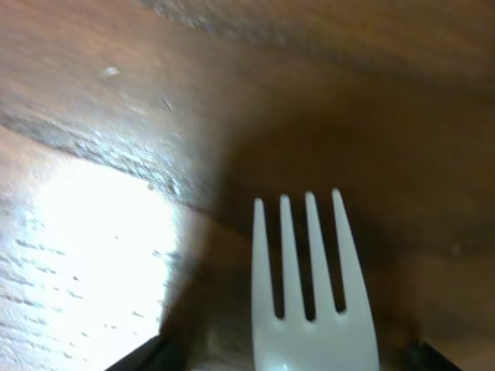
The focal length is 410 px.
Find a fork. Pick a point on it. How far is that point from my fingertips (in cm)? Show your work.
Where the fingertips would meet: pixel (286, 370), depth ≈ 9.5 cm
Fork: pixel (317, 360), depth ≈ 8.2 cm
Forward = object depth − fingertip depth = 8.2 − 9.5 = -1.3 cm
Right of the fingertips ≈ 0.6 cm
Down from the fingertips ≈ -0.7 cm
Distance = √(forward² + right² + down²) = √((-1.3)² + 0.6² + (-0.7)²) = 1.6 cm
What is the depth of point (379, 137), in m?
0.078
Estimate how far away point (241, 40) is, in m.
0.072
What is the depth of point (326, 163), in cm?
8.0
